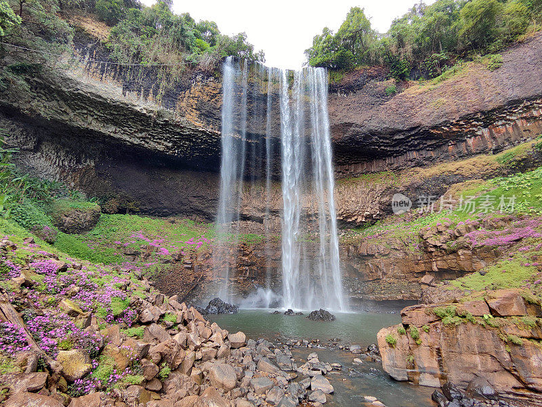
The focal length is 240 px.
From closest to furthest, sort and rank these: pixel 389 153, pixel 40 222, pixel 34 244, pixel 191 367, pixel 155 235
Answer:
pixel 191 367
pixel 34 244
pixel 40 222
pixel 155 235
pixel 389 153

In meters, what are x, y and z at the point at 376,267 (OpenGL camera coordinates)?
(6.16, -3.74, -14.15)

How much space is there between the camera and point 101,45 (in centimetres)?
1452

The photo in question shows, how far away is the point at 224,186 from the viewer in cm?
2052

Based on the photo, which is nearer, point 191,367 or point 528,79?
point 191,367

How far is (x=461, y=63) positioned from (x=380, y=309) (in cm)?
1800

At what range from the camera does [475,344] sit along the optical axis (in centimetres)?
487

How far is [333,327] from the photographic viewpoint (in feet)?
31.7

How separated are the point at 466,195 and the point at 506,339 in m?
11.9

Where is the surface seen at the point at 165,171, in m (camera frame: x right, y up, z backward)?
(-8.40, 2.51, -19.30)

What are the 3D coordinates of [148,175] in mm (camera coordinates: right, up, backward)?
(-9523, 2178, -18734)

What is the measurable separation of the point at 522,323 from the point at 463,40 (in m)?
20.6

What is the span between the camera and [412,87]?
60.0 ft

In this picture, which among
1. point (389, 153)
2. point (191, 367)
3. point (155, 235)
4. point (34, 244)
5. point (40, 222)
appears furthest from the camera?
point (389, 153)

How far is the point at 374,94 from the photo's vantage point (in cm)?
1862

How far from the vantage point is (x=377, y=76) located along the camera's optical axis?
62.8 ft

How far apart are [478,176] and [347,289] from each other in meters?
10.6

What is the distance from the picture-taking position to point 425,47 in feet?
61.4

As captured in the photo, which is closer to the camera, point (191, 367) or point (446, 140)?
point (191, 367)

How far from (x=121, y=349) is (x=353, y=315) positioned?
460 inches

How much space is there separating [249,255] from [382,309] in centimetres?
854

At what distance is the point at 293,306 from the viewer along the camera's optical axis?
15234 mm

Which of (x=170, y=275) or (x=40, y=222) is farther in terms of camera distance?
(x=170, y=275)
